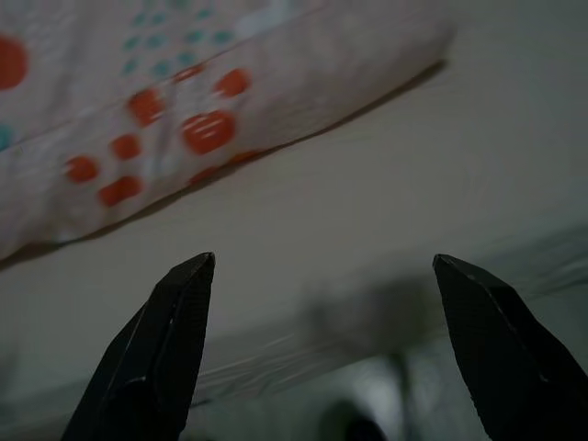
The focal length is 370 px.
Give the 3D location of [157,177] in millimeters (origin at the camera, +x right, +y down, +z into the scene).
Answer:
(-122, -33, 338)

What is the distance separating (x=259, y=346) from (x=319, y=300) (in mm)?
73

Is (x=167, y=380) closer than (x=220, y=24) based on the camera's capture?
Yes

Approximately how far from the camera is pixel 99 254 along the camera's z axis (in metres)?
0.35

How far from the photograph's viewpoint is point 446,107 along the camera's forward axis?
347 millimetres

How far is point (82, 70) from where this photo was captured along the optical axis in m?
0.30

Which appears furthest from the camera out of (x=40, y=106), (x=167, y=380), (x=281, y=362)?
(x=281, y=362)

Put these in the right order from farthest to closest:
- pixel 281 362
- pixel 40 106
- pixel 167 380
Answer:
pixel 281 362, pixel 40 106, pixel 167 380

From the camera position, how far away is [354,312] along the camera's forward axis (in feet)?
1.04

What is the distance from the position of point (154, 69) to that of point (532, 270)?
14.10 inches

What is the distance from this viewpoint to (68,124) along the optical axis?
29.9 cm

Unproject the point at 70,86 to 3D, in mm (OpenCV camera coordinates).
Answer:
(-179, -103, 301)

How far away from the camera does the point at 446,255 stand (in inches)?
4.60

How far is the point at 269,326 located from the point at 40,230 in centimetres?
23.0

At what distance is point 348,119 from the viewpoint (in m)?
0.36

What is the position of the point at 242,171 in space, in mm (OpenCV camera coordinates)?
(-49, -42, 360)

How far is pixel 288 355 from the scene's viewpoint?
1.149 ft

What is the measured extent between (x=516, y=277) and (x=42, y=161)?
40.4 cm

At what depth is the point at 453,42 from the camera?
0.38 metres

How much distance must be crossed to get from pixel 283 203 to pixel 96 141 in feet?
0.53

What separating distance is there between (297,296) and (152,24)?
0.26m

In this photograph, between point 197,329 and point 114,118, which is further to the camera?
point 114,118

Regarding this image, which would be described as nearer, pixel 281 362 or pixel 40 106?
pixel 40 106
